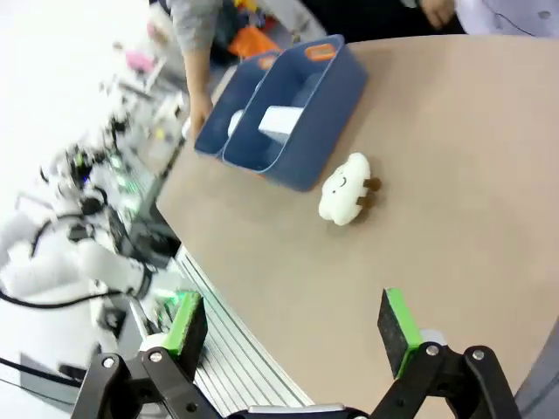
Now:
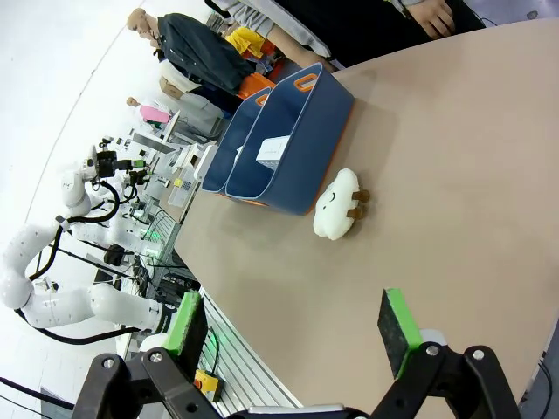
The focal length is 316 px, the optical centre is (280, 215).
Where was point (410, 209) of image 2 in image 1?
[423, 205]
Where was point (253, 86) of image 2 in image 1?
[246, 41]
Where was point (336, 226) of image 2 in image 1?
[344, 212]
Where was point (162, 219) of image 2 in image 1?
[141, 171]
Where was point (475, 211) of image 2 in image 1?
[489, 221]
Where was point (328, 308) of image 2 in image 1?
[330, 294]
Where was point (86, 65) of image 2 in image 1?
[74, 10]
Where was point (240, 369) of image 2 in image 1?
[223, 336]
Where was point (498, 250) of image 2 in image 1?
[507, 263]
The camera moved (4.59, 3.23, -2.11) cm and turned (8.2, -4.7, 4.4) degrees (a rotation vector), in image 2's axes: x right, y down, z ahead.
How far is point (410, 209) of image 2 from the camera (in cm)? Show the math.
Same point in image 1: (423, 205)
Lens distortion: too large to triangulate
Depth ≈ 36.9 cm
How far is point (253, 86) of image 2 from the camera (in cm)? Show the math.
Same point in image 1: (246, 41)
Lens distortion: too large to triangulate
Depth ≈ 202.1 cm
